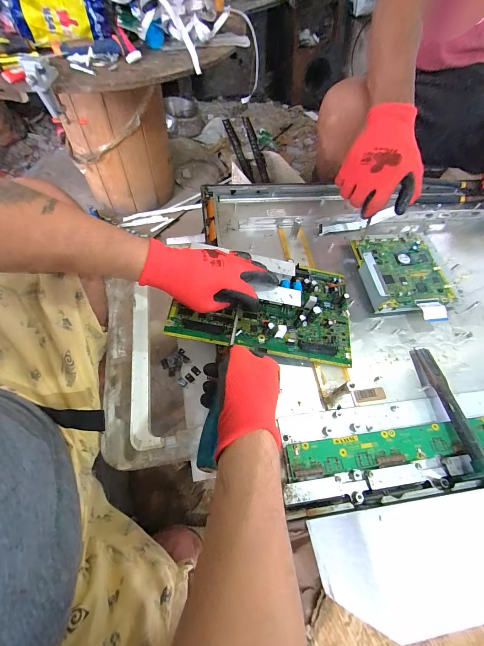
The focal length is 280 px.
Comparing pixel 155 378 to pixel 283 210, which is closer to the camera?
pixel 283 210

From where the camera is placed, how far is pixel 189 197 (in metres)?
1.046

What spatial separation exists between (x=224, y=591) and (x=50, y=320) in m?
0.342

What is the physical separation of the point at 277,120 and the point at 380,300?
131.8cm

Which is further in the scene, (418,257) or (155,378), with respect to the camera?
(155,378)

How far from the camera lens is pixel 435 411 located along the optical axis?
1.364 feet

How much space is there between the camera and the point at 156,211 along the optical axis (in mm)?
968

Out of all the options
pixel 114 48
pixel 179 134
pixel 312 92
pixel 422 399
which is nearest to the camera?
pixel 422 399

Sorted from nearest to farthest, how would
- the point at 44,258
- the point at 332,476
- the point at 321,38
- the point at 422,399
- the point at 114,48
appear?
the point at 44,258 → the point at 332,476 → the point at 422,399 → the point at 114,48 → the point at 321,38

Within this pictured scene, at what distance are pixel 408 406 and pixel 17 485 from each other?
0.477 meters

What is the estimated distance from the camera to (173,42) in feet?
1.860

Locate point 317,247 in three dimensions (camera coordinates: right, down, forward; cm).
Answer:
(16.0, -15.9, 58.2)

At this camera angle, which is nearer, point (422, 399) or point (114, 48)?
point (422, 399)

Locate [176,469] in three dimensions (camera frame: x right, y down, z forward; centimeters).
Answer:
(-14.8, 33.2, 62.5)

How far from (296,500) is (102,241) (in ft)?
1.263

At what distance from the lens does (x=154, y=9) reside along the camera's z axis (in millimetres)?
507

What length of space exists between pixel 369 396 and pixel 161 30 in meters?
0.789

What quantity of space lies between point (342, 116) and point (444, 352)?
47.9cm

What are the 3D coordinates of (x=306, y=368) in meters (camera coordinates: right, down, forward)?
(0.103, 0.072, 0.438)

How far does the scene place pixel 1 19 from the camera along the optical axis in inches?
18.52

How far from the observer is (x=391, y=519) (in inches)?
14.51

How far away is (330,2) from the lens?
4.243ft

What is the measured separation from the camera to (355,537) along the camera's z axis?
0.388 m
